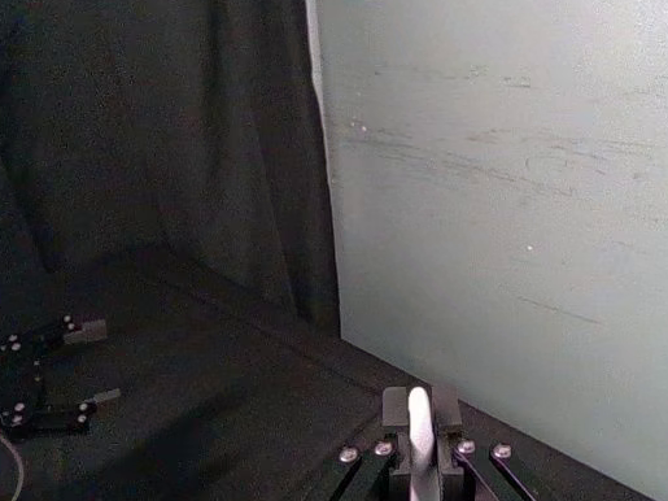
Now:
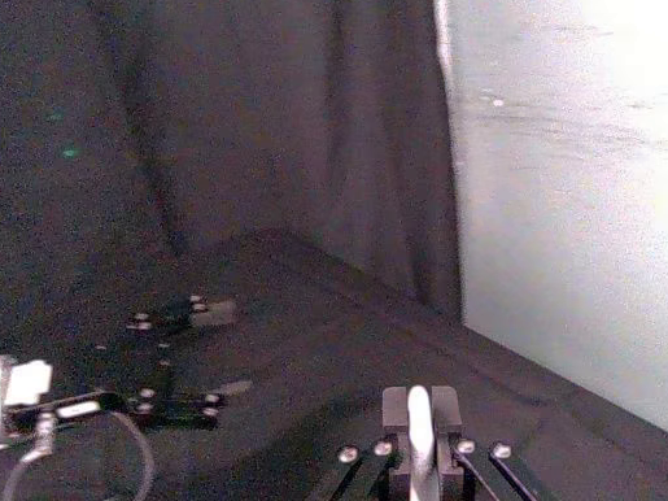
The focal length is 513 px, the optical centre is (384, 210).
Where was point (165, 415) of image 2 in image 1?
[37, 426]
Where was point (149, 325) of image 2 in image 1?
[22, 345]
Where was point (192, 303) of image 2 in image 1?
[66, 322]
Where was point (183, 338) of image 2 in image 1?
[55, 355]
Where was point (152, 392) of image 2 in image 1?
[24, 406]
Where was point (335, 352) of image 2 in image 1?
[206, 360]
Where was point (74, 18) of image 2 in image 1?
out of view
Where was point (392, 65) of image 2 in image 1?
[268, 89]
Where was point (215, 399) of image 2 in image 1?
[88, 407]
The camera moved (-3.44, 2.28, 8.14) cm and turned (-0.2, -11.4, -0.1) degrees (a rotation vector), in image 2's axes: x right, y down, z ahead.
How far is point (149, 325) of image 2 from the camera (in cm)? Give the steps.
Match in image 1: (22, 345)
Lens distortion: small
Corrected for the turn = (22, 345) rotated by (0.2, 11.4, 0.1) degrees = (158, 328)
Parallax in x = 158 - 149 = 9 px, too small to triangulate
Depth by eye ≈ 39.2 cm
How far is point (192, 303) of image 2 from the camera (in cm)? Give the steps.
Match in image 1: (66, 322)
Lens distortion: small
Corrected for the turn = (66, 322) rotated by (0.2, 11.4, 0.1) degrees = (193, 309)
Parallax in y = 309 - 303 = 6 px, too small to triangulate
Depth by eye ≈ 41.3 cm
